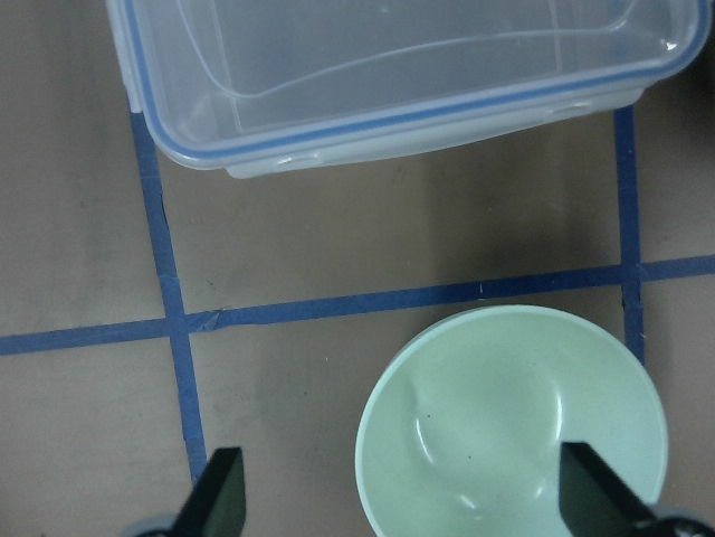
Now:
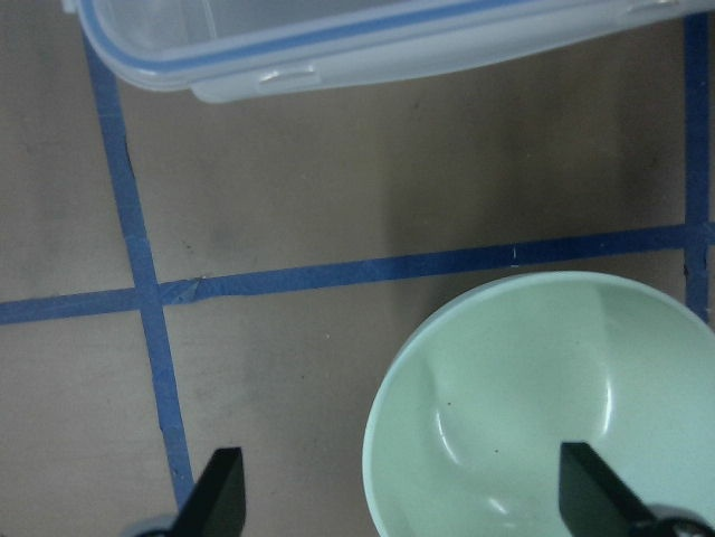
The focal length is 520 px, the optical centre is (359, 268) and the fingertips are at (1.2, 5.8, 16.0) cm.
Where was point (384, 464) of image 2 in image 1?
[373, 466]
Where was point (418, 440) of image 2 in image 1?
[402, 446]
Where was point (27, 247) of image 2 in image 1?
[76, 285]
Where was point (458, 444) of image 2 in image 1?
[436, 451]
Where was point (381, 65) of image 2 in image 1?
[368, 152]
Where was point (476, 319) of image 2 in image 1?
[449, 342]
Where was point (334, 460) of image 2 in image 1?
[332, 466]
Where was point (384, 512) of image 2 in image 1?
[374, 508]
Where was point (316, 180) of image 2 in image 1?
[317, 230]
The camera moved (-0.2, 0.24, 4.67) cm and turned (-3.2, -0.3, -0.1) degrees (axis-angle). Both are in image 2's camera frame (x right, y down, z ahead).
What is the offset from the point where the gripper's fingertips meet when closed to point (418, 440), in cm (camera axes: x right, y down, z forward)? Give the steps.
Match in image 1: (402, 446)
Lens distortion: small
Corrected for the turn = (402, 446) rotated by (3.2, 0.3, 0.1) degrees = (404, 414)
Disparity in y = 414 - 440 = -26 px
Pixels from centre = 414 - 268 = 146 px
Depth = (focal length · move down - pixels from centre · move ahead) / disparity = (520 · 0.24 - 146 · 4.67) / (-26) = (124.8 - 681.82) / (-26) = -557.02 / (-26) = 21.4 cm
Right of the camera = (x - centre x) · depth / focal length = (418 - 359) · 21.4 / 520 = 2.4 cm
Down from the camera = (y - centre y) · depth / focal length = (440 - 268) · 21.4 / 520 = 7.1 cm
Offset = (right, down, depth) - fingertips = (2.4, 7.1, 21.4) - (1.2, 5.8, 16.0) = (1.2, 1.3, 5.4) cm
Between the fingers? no
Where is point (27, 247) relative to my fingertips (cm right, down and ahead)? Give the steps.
Match in image 1: (76, 285)
Lens distortion: small
Corrected for the turn = (76, 285) rotated by (3.2, 0.3, 0.1) degrees = (80, 255)
Disparity in x = 80 - 27 = 53 px
Pixels from centre = 80 - 359 = -279 px
Depth = (focal length · move right - pixels from centre · move ahead) / disparity = (520 · (-0.2) - (-279) · 4.67) / 53 = (-104 - (-1302.93)) / 53 = 1198.93 / 53 = 22.6 cm
Right of the camera = (x - centre x) · depth / focal length = (27 - 359) · 22.6 / 520 = -14.4 cm
Down from the camera = (y - centre y) · depth / focal length = (247 - 268) · 22.6 / 520 = -0.9 cm
Offset = (right, down, depth) - fingertips = (-14.4, -0.9, 22.6) - (1.2, 5.8, 16.0) = (-15.6, -6.7, 6.6) cm
Between the fingers? no
